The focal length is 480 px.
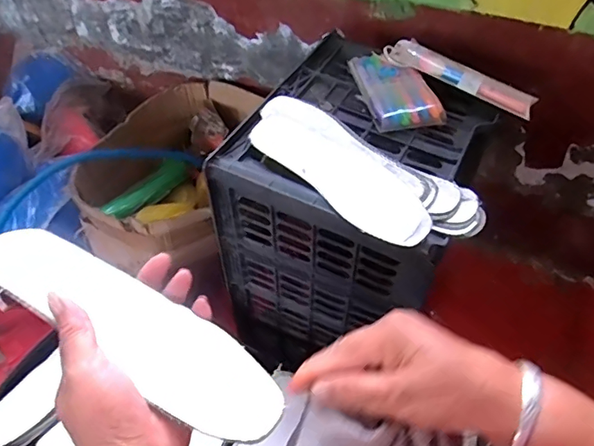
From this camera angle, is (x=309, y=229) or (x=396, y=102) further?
(x=396, y=102)

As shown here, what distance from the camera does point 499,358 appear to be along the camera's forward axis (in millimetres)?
287

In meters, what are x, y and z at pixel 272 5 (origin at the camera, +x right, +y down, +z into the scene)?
(-0.042, -0.376, 0.828)

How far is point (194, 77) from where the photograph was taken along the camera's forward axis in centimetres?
102.8

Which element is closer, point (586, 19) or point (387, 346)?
point (387, 346)

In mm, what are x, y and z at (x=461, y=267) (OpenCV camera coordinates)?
(358, 96, 1010)

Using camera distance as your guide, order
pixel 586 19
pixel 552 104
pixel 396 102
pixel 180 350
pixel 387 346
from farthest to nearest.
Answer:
pixel 552 104 → pixel 586 19 → pixel 396 102 → pixel 180 350 → pixel 387 346

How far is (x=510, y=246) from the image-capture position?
100.6cm

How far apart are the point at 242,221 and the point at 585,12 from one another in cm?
59.4

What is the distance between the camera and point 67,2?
3.329ft

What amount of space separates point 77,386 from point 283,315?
1.504ft

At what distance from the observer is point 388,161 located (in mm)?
511

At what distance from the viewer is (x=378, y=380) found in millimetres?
278

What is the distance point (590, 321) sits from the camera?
37.67 inches

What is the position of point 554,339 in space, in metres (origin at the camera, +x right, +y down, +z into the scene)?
(0.540, 0.244, 0.963)

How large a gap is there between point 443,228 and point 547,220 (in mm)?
603

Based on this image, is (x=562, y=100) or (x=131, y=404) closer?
(x=131, y=404)

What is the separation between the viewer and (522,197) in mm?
926

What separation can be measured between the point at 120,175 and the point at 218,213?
353 mm

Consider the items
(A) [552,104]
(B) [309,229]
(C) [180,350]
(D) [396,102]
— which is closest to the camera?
(C) [180,350]

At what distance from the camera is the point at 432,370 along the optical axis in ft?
0.88

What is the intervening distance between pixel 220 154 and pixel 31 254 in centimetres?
24.8

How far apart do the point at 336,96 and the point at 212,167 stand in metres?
0.20
